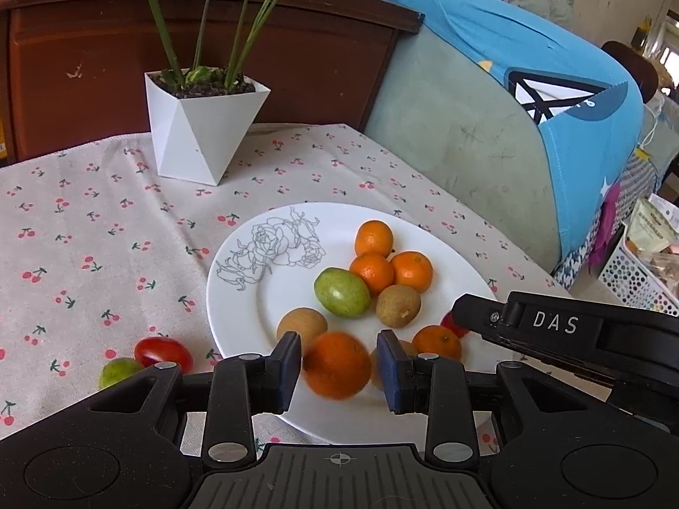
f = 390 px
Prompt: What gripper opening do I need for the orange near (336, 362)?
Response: Approx. 27 mm

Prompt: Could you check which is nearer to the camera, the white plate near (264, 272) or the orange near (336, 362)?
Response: The orange

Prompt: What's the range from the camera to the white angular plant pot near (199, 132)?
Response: Approx. 272 mm

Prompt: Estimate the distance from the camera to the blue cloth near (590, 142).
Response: Approx. 322 mm

